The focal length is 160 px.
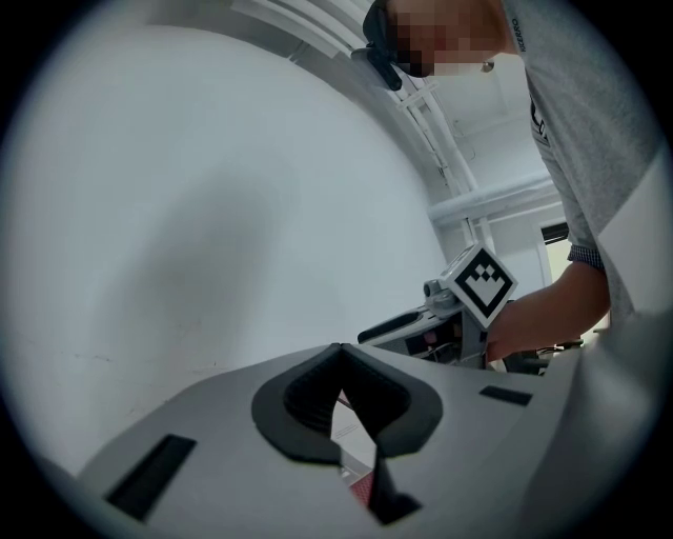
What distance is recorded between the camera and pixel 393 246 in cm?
79.2

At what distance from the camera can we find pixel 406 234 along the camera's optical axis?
0.942m

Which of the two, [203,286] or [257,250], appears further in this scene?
[257,250]

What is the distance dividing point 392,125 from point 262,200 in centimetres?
207.4

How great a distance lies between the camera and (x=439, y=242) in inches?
59.82

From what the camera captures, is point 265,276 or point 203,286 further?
point 265,276

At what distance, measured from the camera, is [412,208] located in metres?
1.151

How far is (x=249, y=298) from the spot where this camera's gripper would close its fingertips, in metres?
0.284

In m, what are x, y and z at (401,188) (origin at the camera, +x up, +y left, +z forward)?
(0.580, -0.478, 1.080)

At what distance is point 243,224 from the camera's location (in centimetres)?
33.4

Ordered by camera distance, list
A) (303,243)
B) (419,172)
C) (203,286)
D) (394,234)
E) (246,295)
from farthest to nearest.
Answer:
(419,172), (394,234), (303,243), (246,295), (203,286)

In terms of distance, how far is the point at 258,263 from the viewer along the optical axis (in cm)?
34.1

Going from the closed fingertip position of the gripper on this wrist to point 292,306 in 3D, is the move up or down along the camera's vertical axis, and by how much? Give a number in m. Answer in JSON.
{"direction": "down", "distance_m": 0.047}

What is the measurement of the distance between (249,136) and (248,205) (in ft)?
0.852

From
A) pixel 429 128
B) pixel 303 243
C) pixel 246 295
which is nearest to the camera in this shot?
pixel 246 295

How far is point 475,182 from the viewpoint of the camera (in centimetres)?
137.2

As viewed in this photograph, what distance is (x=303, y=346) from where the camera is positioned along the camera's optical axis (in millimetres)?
368

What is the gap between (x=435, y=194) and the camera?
1727 mm

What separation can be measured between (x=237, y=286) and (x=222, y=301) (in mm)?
43

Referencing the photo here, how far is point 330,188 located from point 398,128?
1.956m

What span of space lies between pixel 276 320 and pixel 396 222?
825mm

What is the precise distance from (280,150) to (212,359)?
23.78 inches

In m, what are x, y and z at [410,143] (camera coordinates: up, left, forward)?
(1.646, -0.981, 1.713)

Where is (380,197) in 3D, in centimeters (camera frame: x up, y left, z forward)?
(37.7, -23.3, 81.5)

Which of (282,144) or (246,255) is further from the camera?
(282,144)

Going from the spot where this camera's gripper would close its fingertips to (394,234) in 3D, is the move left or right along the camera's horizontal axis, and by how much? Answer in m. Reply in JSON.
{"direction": "right", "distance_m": 0.305}

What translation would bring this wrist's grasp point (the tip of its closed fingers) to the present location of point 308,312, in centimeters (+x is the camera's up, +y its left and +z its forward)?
(-6.7, 8.3, 29.2)
